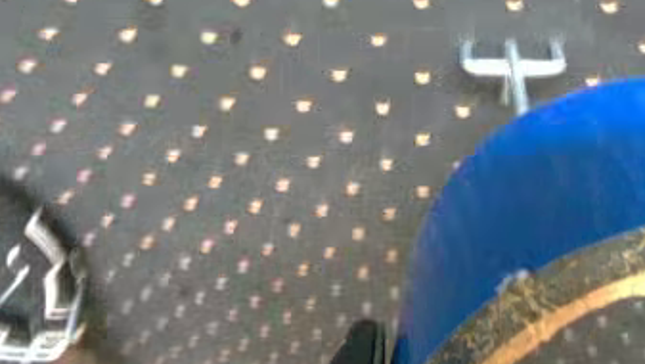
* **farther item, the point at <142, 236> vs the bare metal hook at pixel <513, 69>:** point at <142, 236>
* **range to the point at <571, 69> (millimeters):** 179
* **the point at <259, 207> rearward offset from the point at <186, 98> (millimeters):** 34
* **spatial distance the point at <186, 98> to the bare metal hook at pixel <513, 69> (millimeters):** 108
